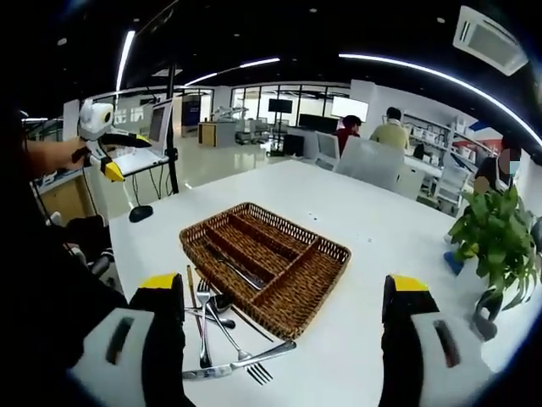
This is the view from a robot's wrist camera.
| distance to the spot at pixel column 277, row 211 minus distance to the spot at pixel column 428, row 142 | -2.43 metres. |
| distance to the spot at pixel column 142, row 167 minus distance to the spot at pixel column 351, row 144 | -0.68 metres. |
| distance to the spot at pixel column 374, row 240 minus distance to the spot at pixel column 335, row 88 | -4.15 metres. |
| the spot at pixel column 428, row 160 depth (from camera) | 3.17 metres. |
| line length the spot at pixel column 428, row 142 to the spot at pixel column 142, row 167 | 4.97 metres. |
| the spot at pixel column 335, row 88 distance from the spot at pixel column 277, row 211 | 5.60 metres. |
